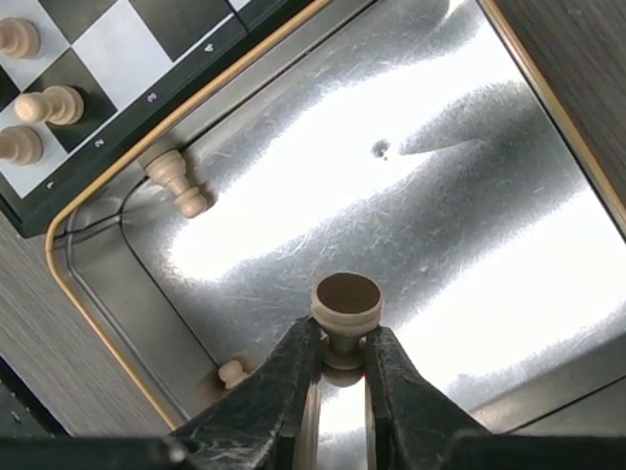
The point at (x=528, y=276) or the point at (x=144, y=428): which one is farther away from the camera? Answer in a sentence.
Of the point at (x=528, y=276) and the point at (x=144, y=428), the one sitting further away is the point at (x=144, y=428).
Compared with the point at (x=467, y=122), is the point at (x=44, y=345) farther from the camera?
Yes
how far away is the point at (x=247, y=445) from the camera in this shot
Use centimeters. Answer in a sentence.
From where the picture was taken, the point at (x=247, y=445) is about 7.5 cm away.
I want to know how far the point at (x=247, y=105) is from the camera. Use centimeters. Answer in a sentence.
The point at (x=247, y=105) has a depth from the camera of 25.9 cm.
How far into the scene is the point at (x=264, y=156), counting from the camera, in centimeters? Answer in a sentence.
From the viewpoint of this photo, the point at (x=264, y=156) is 26.3 cm away.
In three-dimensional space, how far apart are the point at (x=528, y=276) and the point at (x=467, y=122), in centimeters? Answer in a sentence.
The actual distance between the point at (x=528, y=276) and the point at (x=467, y=122) is close to 6.7 cm.
